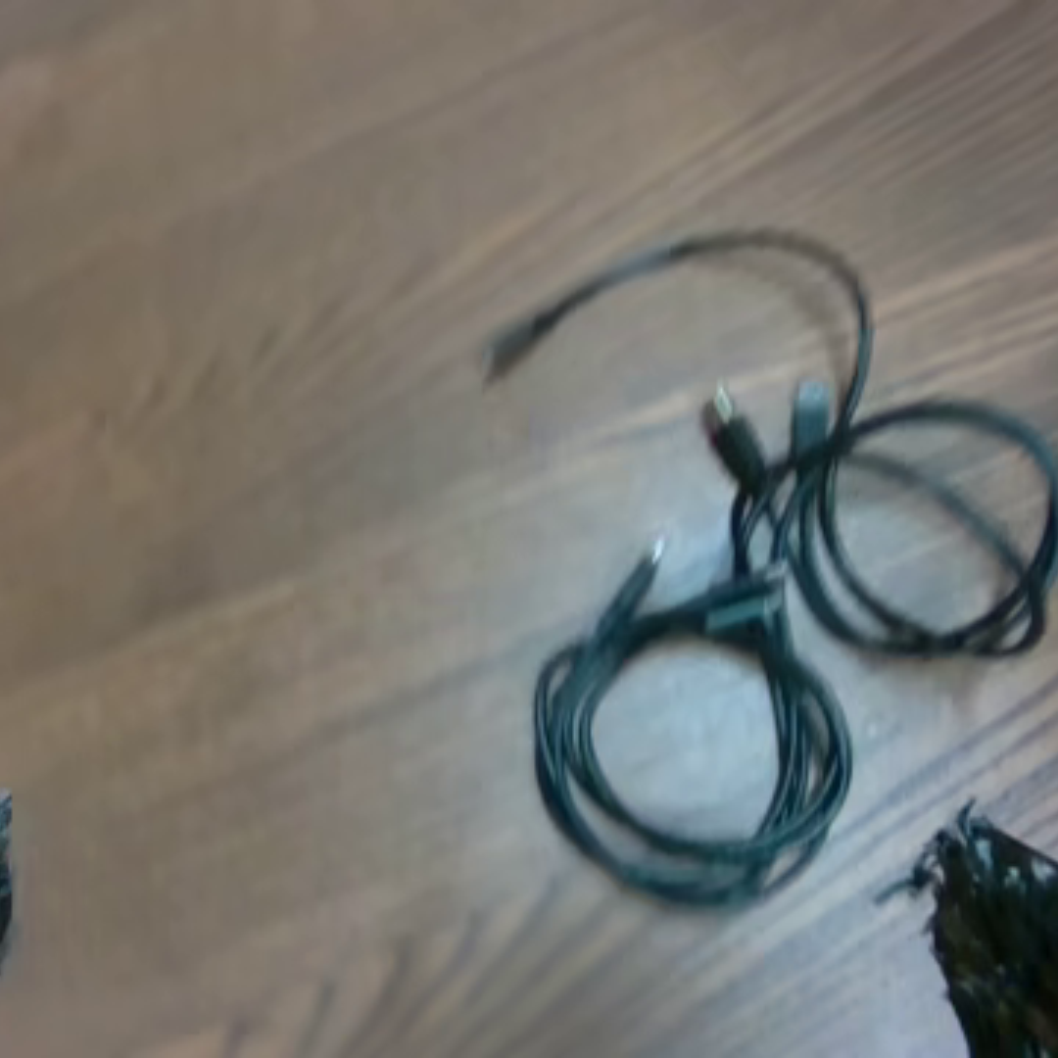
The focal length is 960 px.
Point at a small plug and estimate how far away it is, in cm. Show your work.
Position in the image: (727, 427)
Endpoints: (709, 401), (762, 485)
Size in the image = √((762 − 709)² + (485 − 401)²) = 99 px
True size ≈ 4.4 cm
Depth = focal length × true size / size in the image = 960 × 4.4 / 99 = 42.7 cm
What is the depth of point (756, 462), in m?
0.40
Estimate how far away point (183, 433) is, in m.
0.46
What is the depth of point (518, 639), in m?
0.39
